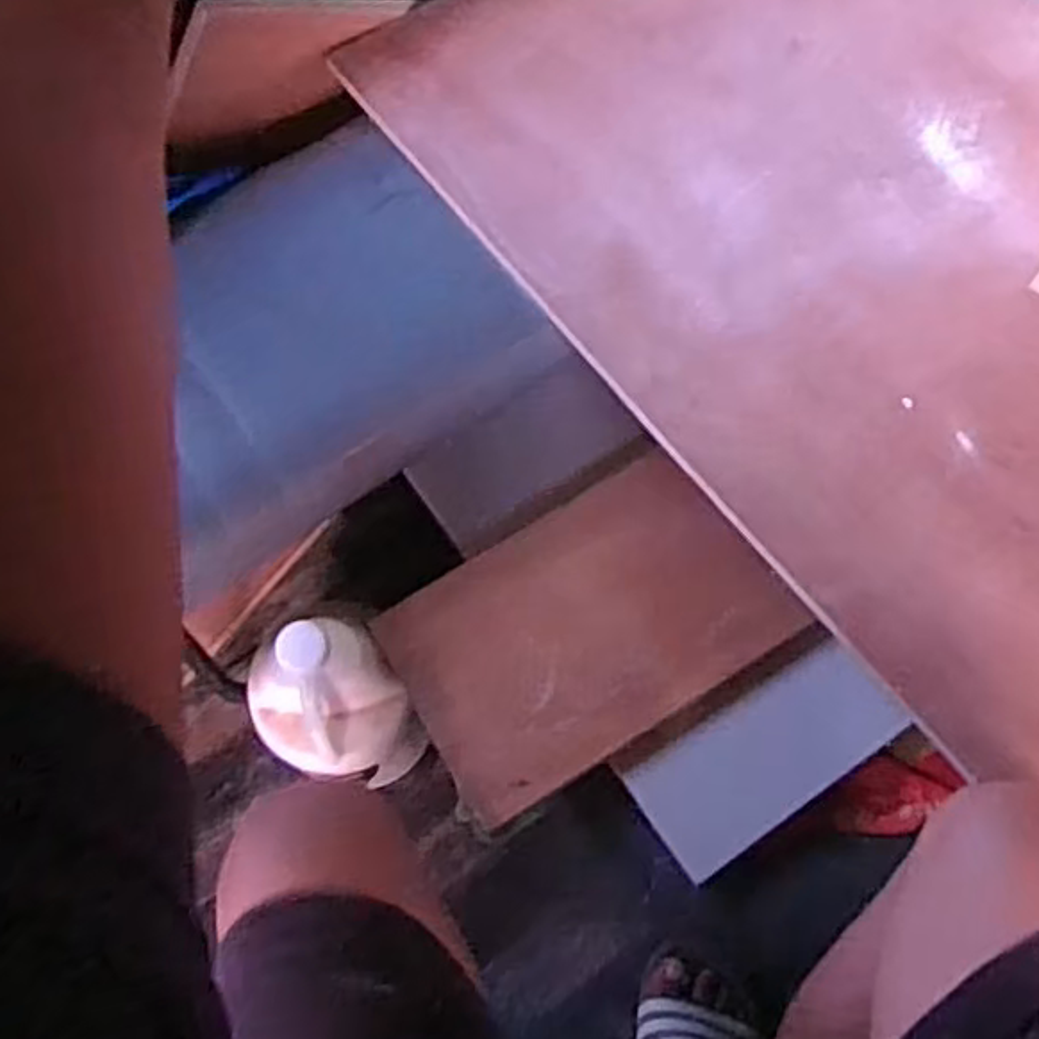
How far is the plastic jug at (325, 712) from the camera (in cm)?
91.4
